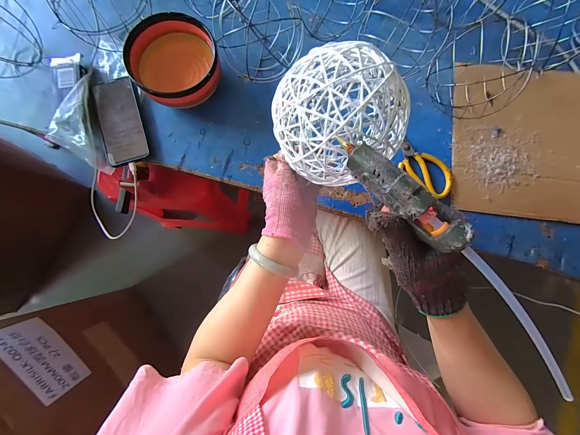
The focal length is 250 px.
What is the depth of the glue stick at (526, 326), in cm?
22.0
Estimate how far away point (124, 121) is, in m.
0.46
